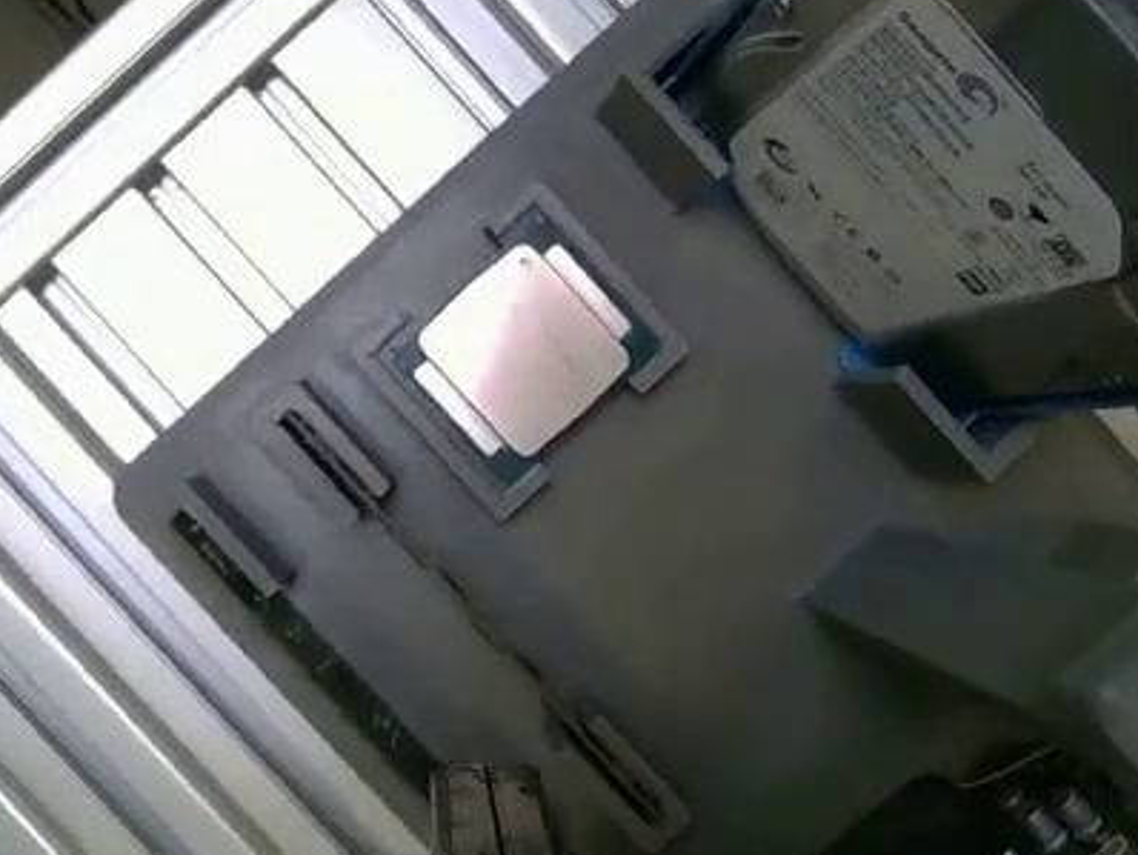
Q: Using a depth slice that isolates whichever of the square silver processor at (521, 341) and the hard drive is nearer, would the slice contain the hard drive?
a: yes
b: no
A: a
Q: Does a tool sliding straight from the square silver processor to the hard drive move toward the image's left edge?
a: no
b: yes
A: a
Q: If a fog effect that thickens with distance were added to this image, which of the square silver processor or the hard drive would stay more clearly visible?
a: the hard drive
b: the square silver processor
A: a
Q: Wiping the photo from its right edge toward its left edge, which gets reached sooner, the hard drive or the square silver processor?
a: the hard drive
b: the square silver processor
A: a
